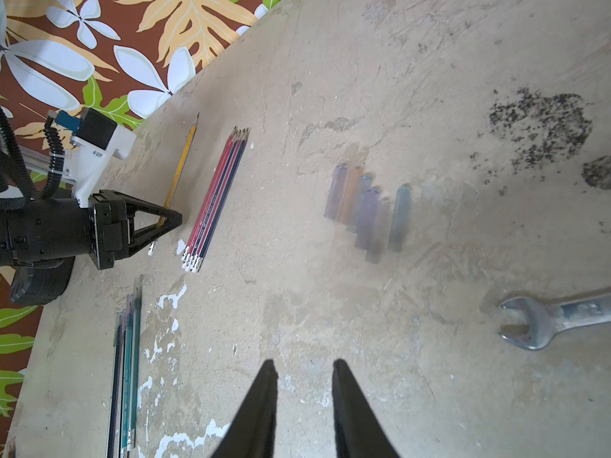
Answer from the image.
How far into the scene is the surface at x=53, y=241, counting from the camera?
I'd say 24.6cm.
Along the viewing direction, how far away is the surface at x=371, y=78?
Around 25.4cm.
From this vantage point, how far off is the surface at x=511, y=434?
Approximately 14.0cm.
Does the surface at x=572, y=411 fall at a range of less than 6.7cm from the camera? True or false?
False
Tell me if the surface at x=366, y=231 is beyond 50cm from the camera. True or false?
False
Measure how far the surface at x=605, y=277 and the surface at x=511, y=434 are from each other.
About 9.2cm apart.
